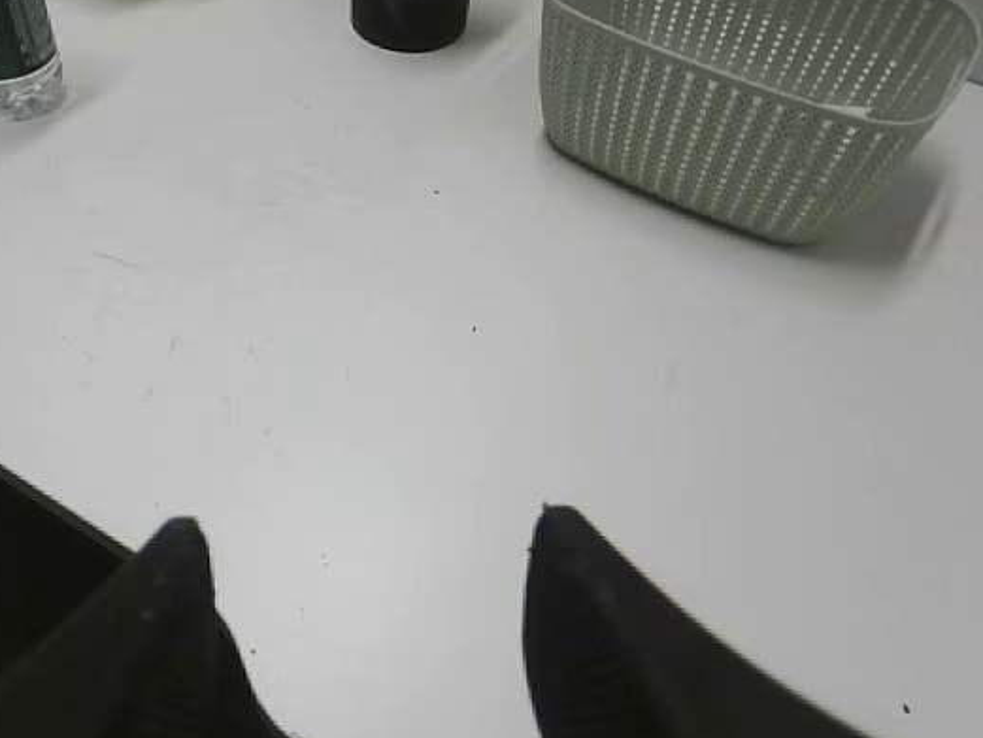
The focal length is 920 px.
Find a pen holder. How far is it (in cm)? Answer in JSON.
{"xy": [410, 10], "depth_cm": 58.1}
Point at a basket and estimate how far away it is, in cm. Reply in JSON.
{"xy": [736, 97], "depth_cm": 43.4}
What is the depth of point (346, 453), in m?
0.40
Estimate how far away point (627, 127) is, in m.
0.48
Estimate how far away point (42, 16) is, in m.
0.51
